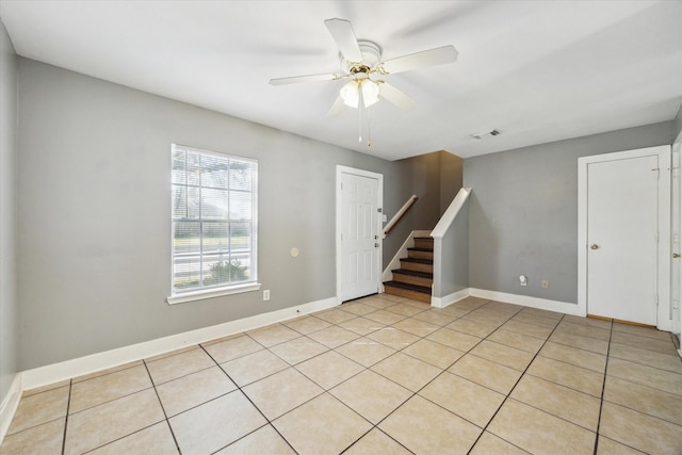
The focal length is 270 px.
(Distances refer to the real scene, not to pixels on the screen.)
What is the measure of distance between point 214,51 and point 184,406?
8.09ft

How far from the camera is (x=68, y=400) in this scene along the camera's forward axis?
6.20ft

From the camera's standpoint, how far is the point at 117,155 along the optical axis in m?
2.36

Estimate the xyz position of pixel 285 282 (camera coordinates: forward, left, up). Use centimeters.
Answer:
(349, 72, -71)

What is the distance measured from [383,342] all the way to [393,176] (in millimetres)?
3220

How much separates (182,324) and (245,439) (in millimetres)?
1562

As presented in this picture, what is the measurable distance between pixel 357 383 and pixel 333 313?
166 centimetres

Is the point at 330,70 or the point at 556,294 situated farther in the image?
the point at 556,294

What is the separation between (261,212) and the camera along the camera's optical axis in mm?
3270

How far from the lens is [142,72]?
2199mm

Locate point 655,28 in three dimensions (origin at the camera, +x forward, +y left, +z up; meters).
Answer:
(1.68, -1.95, 1.23)

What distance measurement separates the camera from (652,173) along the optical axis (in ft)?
10.5

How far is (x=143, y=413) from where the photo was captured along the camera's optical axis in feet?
5.75

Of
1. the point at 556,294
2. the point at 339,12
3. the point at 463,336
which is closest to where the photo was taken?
the point at 339,12

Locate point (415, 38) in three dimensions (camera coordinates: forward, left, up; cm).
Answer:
(177, -48, 123)

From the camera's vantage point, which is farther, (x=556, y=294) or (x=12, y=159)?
(x=556, y=294)

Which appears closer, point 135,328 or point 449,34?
point 449,34

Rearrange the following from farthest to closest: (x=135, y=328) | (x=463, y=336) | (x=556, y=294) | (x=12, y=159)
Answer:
(x=556, y=294)
(x=463, y=336)
(x=135, y=328)
(x=12, y=159)

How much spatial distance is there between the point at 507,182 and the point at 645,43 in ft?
8.72

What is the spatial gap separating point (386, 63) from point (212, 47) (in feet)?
3.99

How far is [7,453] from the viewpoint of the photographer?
1447 millimetres

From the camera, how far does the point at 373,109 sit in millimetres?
2875

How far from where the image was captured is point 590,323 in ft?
11.2
